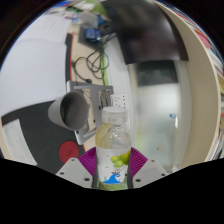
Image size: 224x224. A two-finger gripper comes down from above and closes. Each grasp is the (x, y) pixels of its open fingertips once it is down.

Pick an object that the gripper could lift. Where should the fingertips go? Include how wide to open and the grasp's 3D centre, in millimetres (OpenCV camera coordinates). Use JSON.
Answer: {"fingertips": [[57, 128], [67, 90]], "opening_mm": 90, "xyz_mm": [-111, -7, 168]}

